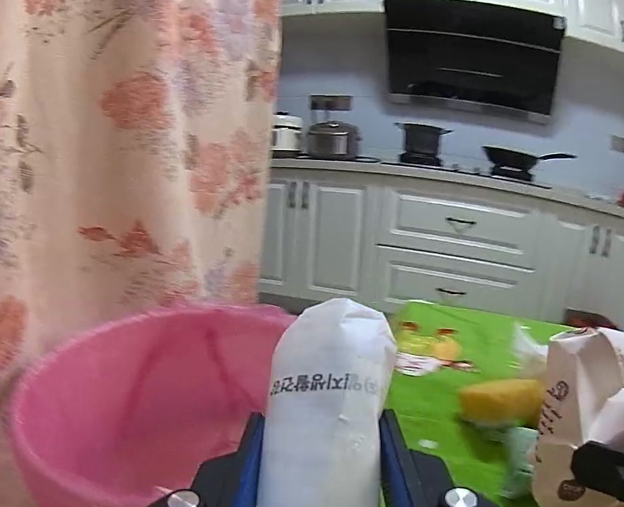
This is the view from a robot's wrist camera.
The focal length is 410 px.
farther target (the surface at (155, 486), the surface at (413, 15)) - The surface at (413, 15).
the surface at (270, 273) z distance from camera - 207.8 cm.
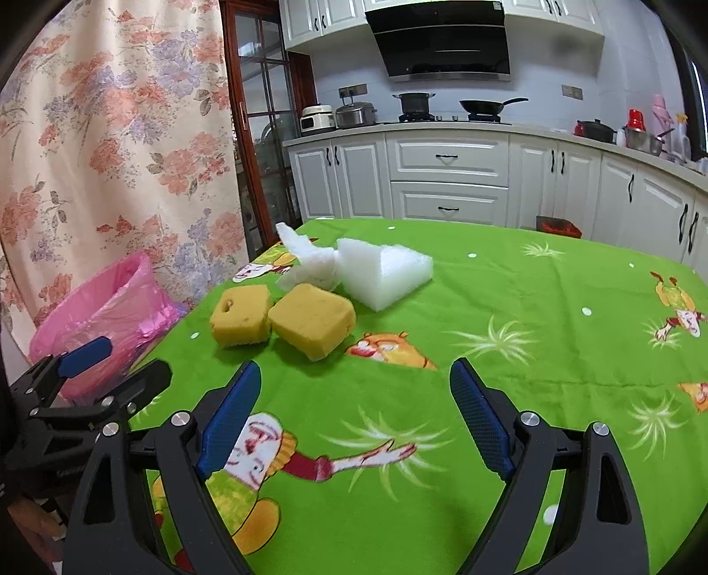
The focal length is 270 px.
farther target (the surface at (309, 121), the surface at (224, 187)) - The surface at (309, 121).
the surface at (446, 461) z distance from camera - 12.7 cm.
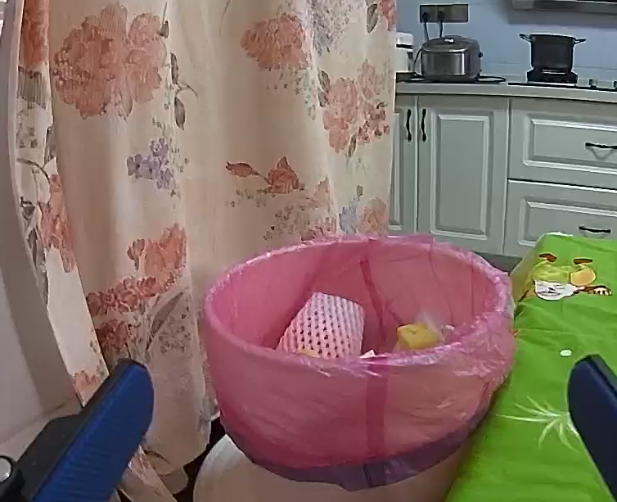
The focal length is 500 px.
farther target (the surface at (439, 382), the surface at (600, 2)) - The surface at (600, 2).
the surface at (29, 168) z distance from camera - 30.4 cm.
